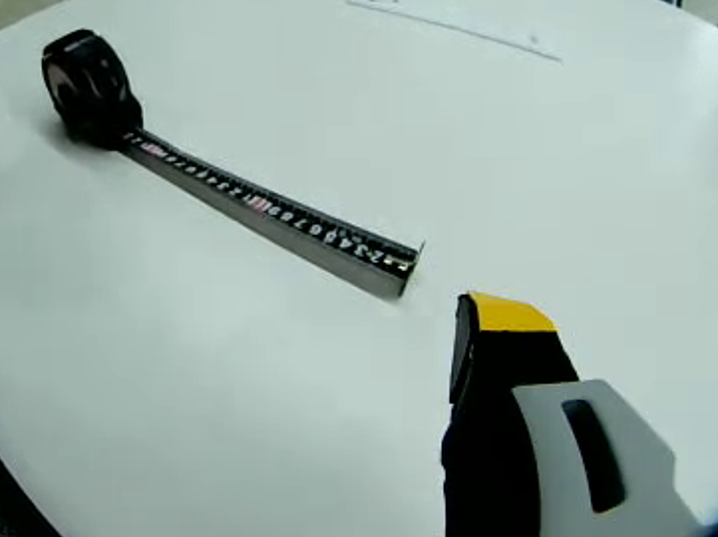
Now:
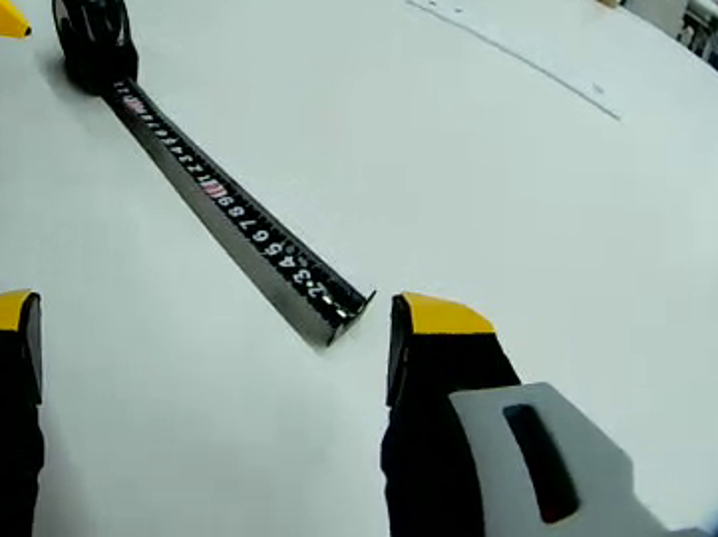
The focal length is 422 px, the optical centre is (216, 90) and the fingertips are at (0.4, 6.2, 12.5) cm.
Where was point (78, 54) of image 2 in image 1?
[83, 116]
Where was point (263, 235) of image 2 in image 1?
[317, 229]
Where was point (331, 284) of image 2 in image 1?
[386, 248]
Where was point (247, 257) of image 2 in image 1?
[312, 251]
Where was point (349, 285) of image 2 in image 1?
[400, 245]
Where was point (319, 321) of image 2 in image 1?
[388, 278]
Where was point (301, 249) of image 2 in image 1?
[352, 230]
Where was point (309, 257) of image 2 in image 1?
[360, 234]
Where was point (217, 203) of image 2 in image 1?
[269, 215]
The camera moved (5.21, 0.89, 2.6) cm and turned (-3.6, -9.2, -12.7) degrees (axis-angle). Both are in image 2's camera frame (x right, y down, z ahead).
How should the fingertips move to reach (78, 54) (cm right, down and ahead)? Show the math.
In image 1: (83, 116)
Lens distortion: small
Without the rotation = (83, 116) rotated by (3.6, 9.2, 12.7) degrees = (155, 68)
Parallax in x = 155 - 78 = 77 px
Pixels from centre = 155 - 216 = -61 px
Depth = (focal length * move right - pixels from centre * move ahead) / parallax = (422 * 5.21 - (-61) * 2.6) / 77 = (2198.62 - (-158.6)) / 77 = 2357.22 / 77 = 30.6 cm
Right of the camera: about -10.4 cm
Down from the camera: about -2.7 cm
Offset = (right, down, depth) - fingertips = (-10.4, -2.7, 30.6) - (0.4, 6.2, 12.5) = (-10.8, -8.9, 18.1) cm
Would the fingertips close on that exact spot? no
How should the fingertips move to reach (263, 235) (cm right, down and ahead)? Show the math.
In image 1: (317, 229)
Lens distortion: small
Without the rotation = (317, 229) rotated by (3.6, 9.2, 12.7) degrees = (357, 233)
Parallax in x = 357 - 263 = 94 px
Pixels from centre = 357 - 216 = 141 px
Depth = (focal length * move right - pixels from centre * move ahead) / parallax = (422 * 5.21 - 141 * 2.6) / 94 = (2198.62 - 366.6) / 94 = 1832.02 / 94 = 19.5 cm
Right of the camera: about 2.3 cm
Down from the camera: about 7.0 cm
Offset = (right, down, depth) - fingertips = (2.3, 7.0, 19.5) - (0.4, 6.2, 12.5) = (1.9, 0.8, 7.0) cm
Would the fingertips close on that exact spot? no
